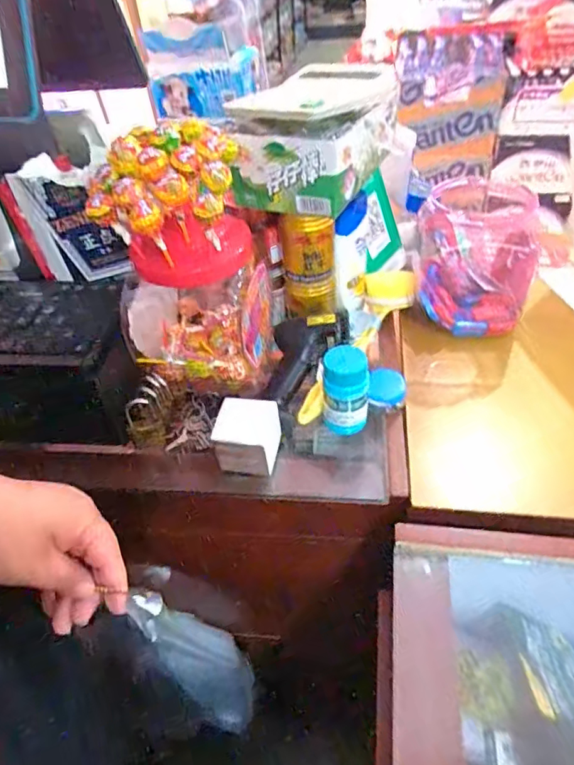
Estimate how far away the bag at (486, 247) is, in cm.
61.4
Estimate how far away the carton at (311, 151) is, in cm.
56.1
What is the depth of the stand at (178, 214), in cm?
46.7
